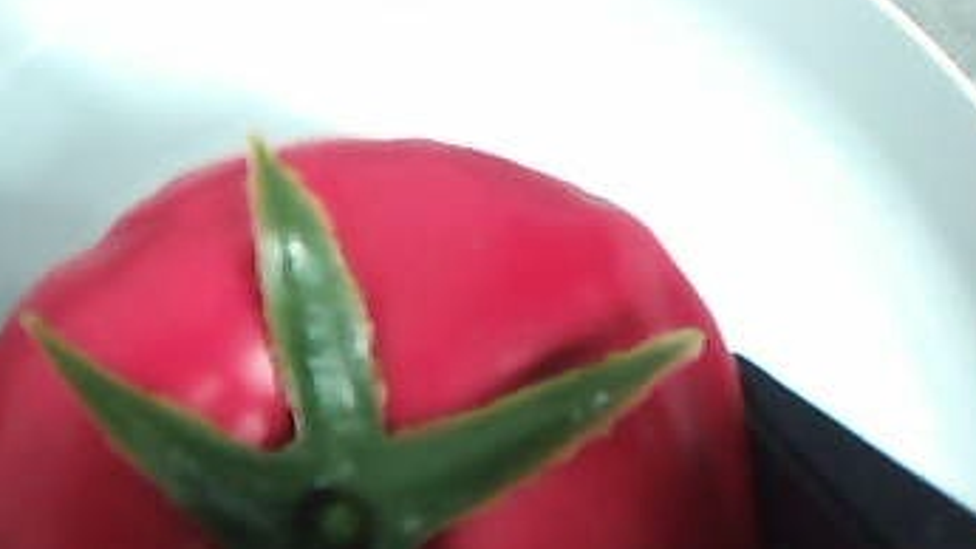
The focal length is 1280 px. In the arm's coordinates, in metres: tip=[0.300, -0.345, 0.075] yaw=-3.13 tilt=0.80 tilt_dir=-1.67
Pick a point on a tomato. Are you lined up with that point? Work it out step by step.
Tomato: at (355, 547)
Spot straight below the gripper: (368, 400)
Offset right in the image ≈ -0.002 m
Offset up in the image ≈ -0.015 m
Image right, in the arm's axes = (cos(yaw), sin(yaw)) = (cos(-3.13), sin(-3.13)) = (-1.000, -0.012)
Image up, in the arm's axes = (-sin(yaw), cos(yaw)) = (0.012, -1.000)
Move = offset right · image right + offset up · image up = -0.002 · (-1.000, -0.012) + (-0.015) · (0.012, -1.000) = (0.002, 0.015) m
Target = tip + move = (0.300, -0.345) + (0.002, 0.015) = (0.302, -0.330) m
Distance to move = √(0.002² + 0.015²) = 0.015 m
Lined up (within 0.02 m)? 0.015 < 0.02, so yes
